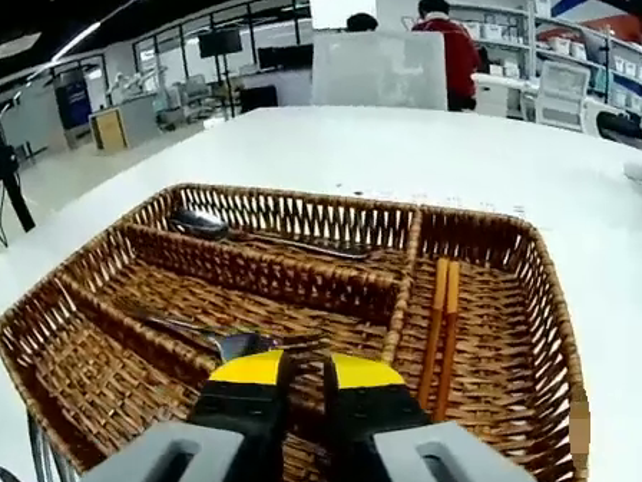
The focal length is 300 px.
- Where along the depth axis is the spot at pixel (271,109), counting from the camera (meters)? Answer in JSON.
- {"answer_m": 0.874}
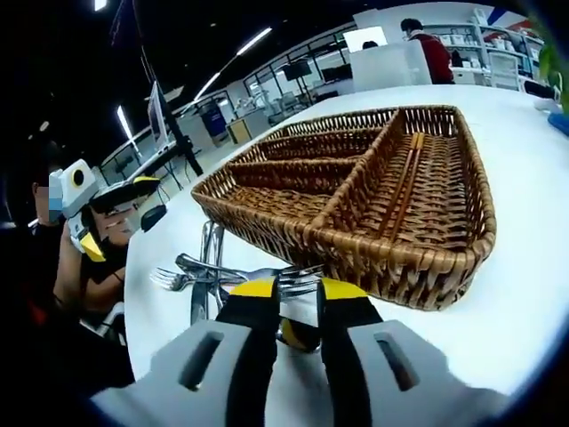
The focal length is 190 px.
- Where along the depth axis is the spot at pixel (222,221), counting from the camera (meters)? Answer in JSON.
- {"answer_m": 0.220}
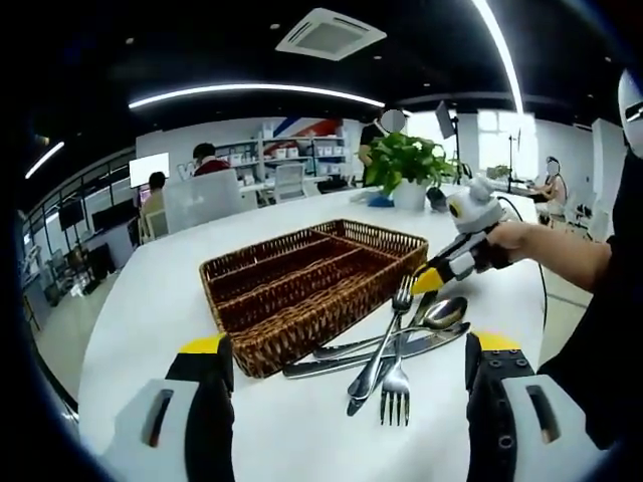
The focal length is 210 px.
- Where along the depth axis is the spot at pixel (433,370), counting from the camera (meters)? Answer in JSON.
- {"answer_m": 0.175}
